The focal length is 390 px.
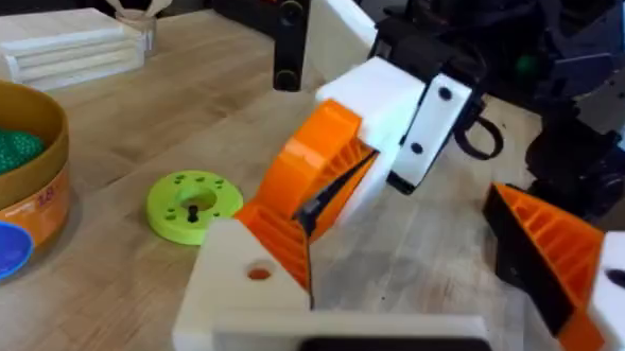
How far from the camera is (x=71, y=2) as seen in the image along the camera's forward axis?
110.43 inches

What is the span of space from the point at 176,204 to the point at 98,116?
0.690ft

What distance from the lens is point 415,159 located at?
0.24 m

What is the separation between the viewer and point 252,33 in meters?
0.87

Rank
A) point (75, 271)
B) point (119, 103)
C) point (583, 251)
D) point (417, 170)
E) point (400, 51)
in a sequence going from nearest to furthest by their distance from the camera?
point (583, 251) < point (400, 51) < point (417, 170) < point (75, 271) < point (119, 103)

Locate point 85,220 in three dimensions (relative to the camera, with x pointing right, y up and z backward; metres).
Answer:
(-0.210, -0.041, -0.354)

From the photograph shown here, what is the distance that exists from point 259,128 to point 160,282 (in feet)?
0.94

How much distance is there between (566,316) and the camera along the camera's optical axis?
0.381 ft

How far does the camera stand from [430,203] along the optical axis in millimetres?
515

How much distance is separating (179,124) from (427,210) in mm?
345

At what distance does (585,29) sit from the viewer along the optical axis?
0.912 feet

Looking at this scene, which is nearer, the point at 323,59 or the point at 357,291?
the point at 323,59

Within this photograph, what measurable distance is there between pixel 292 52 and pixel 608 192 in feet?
1.14

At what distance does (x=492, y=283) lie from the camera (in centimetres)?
42.3

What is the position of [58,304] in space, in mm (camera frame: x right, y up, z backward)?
(-190, -97, -287)

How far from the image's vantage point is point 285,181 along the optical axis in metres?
0.15

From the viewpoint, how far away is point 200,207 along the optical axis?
392 mm

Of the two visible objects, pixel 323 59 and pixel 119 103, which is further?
pixel 119 103

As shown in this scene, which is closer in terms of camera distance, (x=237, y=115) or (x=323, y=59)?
(x=323, y=59)

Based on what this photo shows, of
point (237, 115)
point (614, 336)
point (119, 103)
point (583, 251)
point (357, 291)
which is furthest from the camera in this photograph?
point (237, 115)

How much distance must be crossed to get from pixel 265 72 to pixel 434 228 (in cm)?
42.5

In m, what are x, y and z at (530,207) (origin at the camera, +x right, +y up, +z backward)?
(0.085, -0.012, -0.152)
